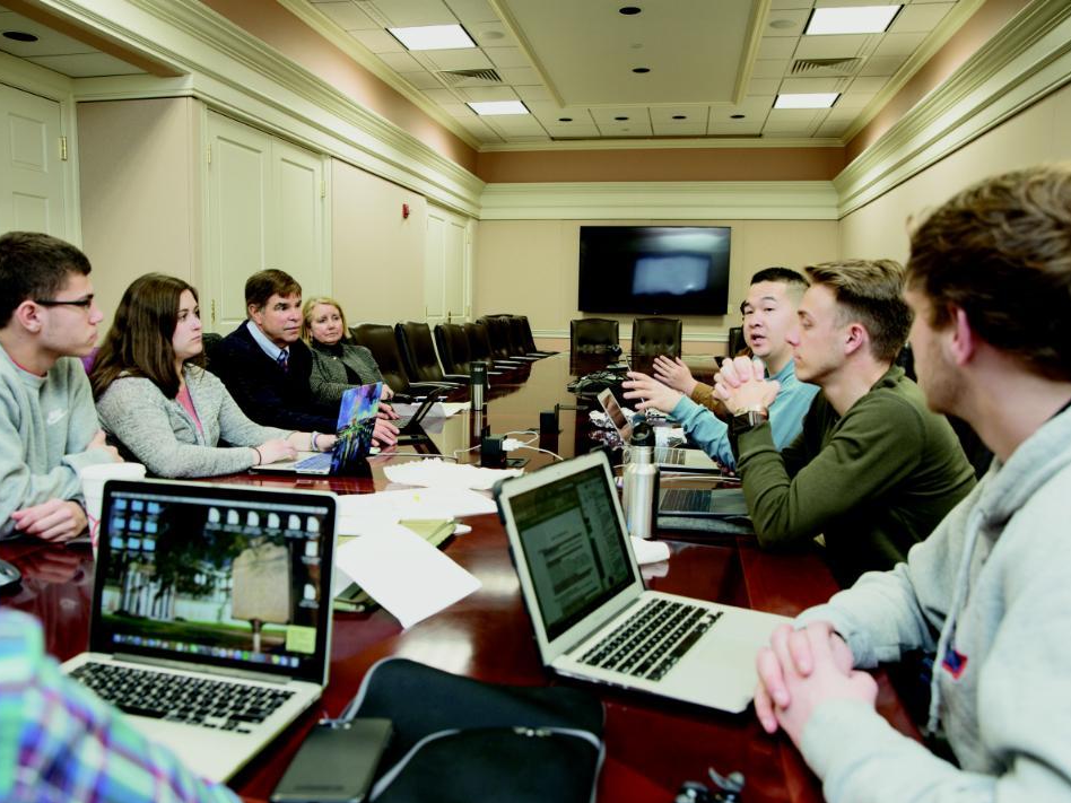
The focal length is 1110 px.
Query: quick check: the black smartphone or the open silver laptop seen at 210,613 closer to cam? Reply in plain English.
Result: The black smartphone is nearer.
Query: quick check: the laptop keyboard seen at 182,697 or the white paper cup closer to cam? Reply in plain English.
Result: The laptop keyboard is nearer.
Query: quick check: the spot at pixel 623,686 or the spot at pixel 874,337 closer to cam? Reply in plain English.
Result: The spot at pixel 623,686 is nearer.
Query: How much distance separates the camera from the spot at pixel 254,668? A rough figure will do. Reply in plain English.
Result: 1.2 metres from the camera.
